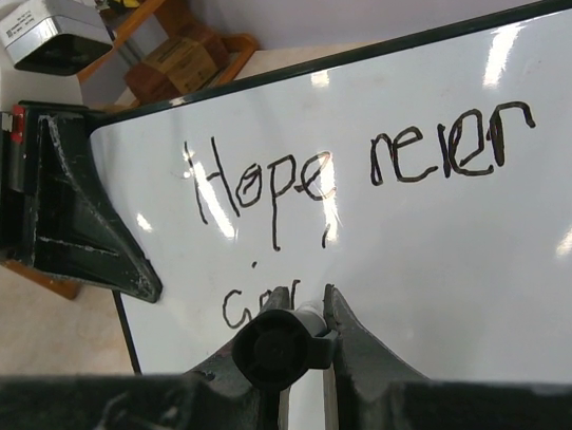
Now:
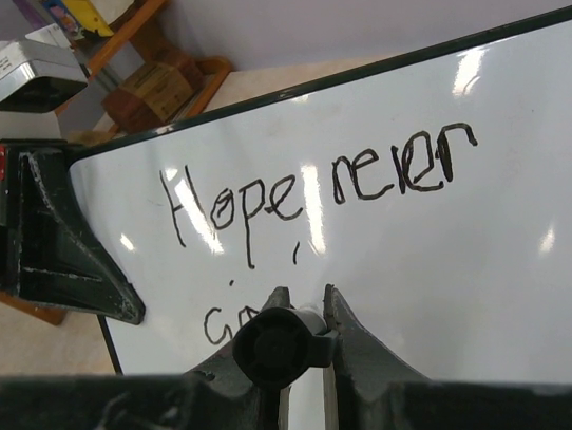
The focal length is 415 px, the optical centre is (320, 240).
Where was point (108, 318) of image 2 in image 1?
[123, 295]
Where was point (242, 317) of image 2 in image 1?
[263, 301]
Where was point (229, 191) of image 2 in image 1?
[257, 167]
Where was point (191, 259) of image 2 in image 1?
[213, 237]
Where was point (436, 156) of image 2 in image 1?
[487, 138]
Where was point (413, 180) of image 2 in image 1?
[459, 162]
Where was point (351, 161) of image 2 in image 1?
[393, 139]
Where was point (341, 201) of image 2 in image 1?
[378, 182]
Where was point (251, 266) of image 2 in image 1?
[277, 248]
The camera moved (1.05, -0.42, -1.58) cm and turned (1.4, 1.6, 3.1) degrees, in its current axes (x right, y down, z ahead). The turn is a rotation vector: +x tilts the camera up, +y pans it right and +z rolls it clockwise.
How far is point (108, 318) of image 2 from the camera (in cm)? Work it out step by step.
In image 1: (123, 295)
Lens distortion: small
Corrected for the turn = (123, 295) rotated by (-1.4, -1.6, -3.1) degrees = (111, 317)
Shift in x = 111 - 108 = 3 px, too small to triangulate
Depth by eye ≈ 28.8 cm
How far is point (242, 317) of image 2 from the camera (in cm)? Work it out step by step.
In image 1: (263, 301)
Lens distortion: small
Corrected for the turn = (263, 301) rotated by (-1.4, -1.6, -3.1) degrees = (255, 315)
Shift in x = 255 - 242 = 13 px
Pixels from centre = 255 - 320 = -65 px
Depth = (focal length × move right - pixels from centre × move ahead) / shift = (415 × 1.05 - (-65) × (-1.58)) / 13 = (435.75 - 102.7) / 13 = 333.05 / 13 = 25.6 cm
